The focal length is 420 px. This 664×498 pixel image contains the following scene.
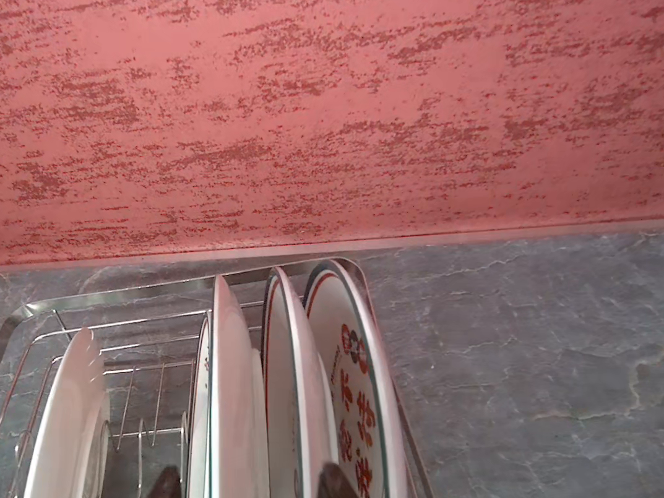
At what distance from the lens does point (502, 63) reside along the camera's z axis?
0.40 meters

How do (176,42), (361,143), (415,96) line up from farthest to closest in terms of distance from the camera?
1. (361,143)
2. (415,96)
3. (176,42)

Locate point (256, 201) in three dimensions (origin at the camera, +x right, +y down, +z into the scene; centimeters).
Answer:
(-9.2, -5.2, 48.2)

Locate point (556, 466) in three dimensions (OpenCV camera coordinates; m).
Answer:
(0.161, 0.154, 0.356)

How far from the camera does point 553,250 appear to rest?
0.50 metres

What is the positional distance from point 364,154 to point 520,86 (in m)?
0.14

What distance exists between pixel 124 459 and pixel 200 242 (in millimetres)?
259

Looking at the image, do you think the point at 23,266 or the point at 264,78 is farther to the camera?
the point at 23,266

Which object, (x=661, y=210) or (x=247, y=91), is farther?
(x=661, y=210)

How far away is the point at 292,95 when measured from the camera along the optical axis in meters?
0.40

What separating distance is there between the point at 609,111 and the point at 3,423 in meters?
0.65

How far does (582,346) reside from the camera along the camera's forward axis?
0.42 metres

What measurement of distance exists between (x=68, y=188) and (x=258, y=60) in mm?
271

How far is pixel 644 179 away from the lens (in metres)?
0.52

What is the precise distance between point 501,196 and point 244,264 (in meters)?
0.30

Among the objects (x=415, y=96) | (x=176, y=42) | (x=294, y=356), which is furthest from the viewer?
(x=415, y=96)

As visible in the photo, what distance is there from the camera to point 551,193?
0.52 m

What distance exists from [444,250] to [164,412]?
0.34 meters

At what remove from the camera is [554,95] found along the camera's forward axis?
0.43m

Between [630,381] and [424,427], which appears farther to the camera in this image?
[630,381]

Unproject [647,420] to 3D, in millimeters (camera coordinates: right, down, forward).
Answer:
(235, 125, 382)

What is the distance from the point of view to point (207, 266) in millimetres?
492

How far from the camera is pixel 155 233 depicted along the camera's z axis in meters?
0.50
